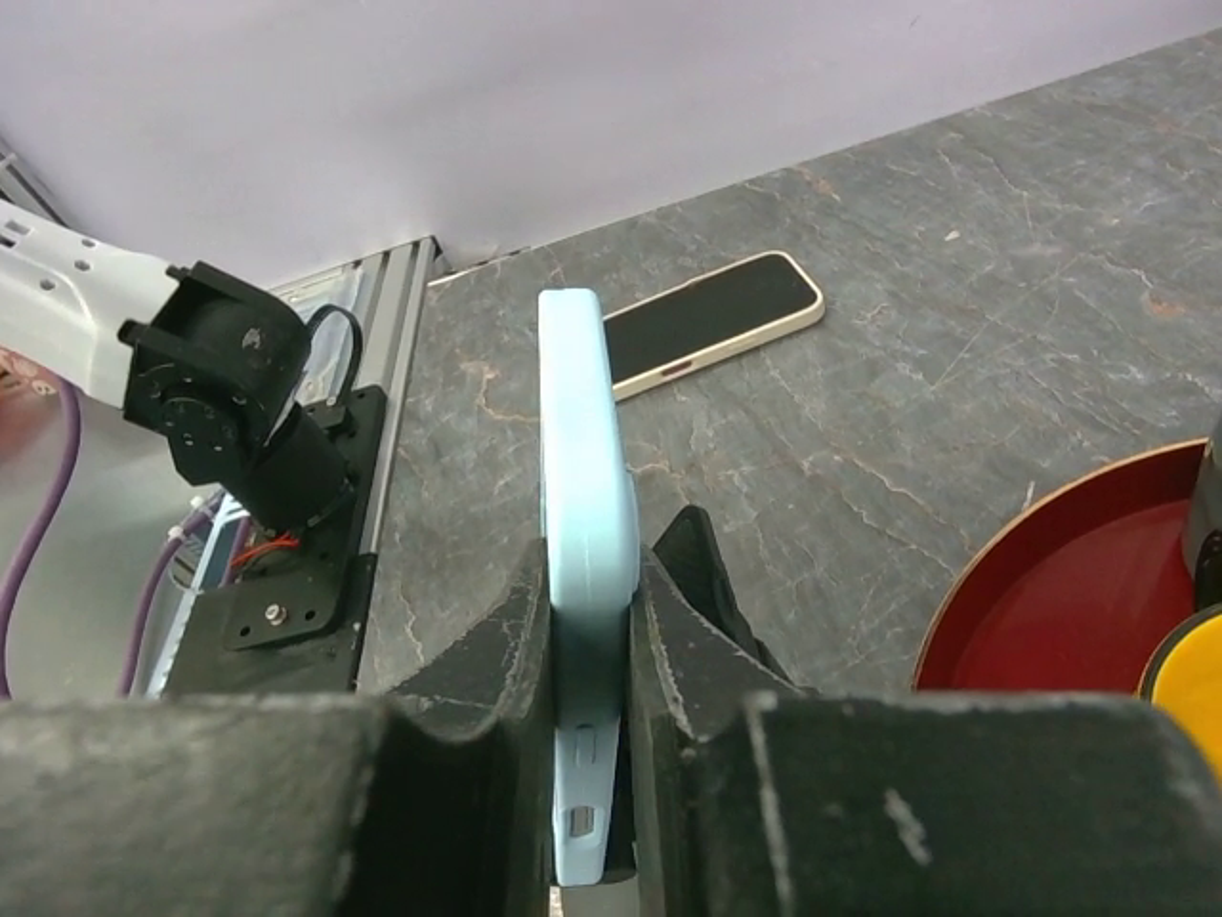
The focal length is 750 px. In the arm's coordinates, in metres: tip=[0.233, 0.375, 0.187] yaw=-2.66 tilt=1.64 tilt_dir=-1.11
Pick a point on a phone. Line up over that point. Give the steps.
Phone: at (716, 316)
Where the gripper would land: (598, 564)
Offset right in the picture ≈ 0.032 m
Offset up in the picture ≈ 0.295 m
Picture right, in the arm's axes = (cos(yaw), sin(yaw)) = (cos(-2.66), sin(-2.66)) = (-0.886, -0.463)
Picture up, in the arm's axes = (-sin(yaw), cos(yaw)) = (0.463, -0.886)
Move = offset right × picture right + offset up × picture up = 0.032 × (-0.886, -0.463) + 0.295 × (0.463, -0.886) = (0.108, -0.276) m
Target = tip + move = (0.233, 0.375) + (0.108, -0.276) = (0.341, 0.099) m
Distance to move = √(0.108² + (-0.276)²) = 0.296 m
Lined up before the move (within 0.02 m)? 0.296 ≥ 0.02, so no
